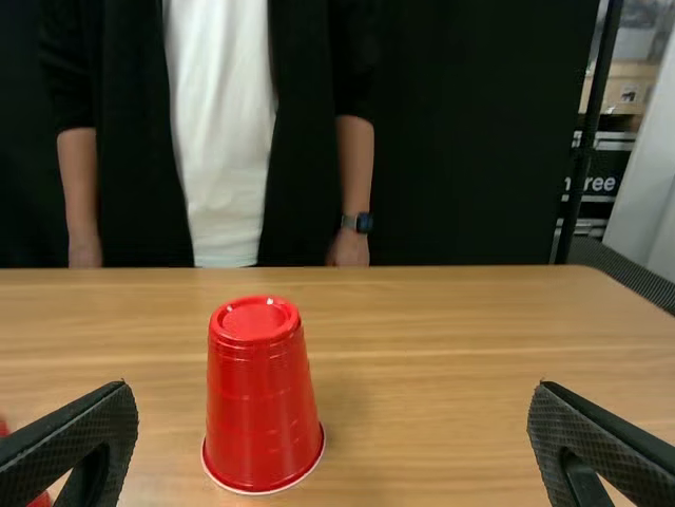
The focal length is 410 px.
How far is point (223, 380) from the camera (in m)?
0.270
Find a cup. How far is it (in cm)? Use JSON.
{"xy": [266, 440], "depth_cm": 27.7}
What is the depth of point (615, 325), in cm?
49.3
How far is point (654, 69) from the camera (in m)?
2.129
